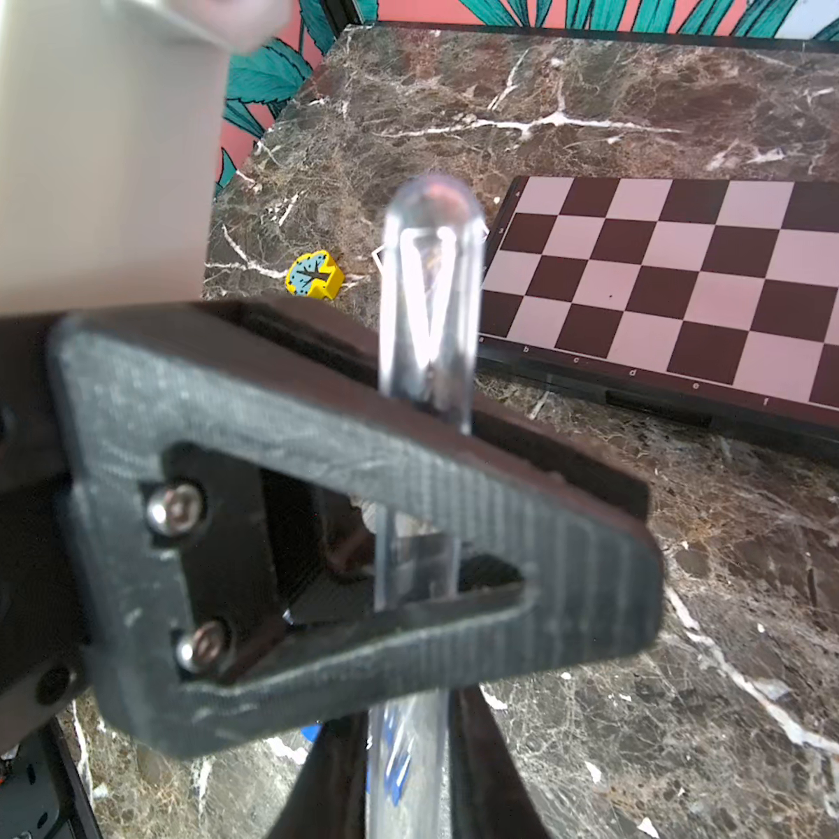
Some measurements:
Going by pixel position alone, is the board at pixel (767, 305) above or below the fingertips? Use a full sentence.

In the image, the board at pixel (767, 305) is above the fingertips.

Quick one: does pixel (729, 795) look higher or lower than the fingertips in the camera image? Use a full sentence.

Pixel (729, 795) is lower in the camera image.

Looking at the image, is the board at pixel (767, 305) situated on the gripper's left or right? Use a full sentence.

The board at pixel (767, 305) lies to the gripper's right.

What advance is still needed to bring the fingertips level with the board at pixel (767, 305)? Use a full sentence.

The approach-axis offset between the TCP and the board at pixel (767, 305) is 19.4 centimetres.

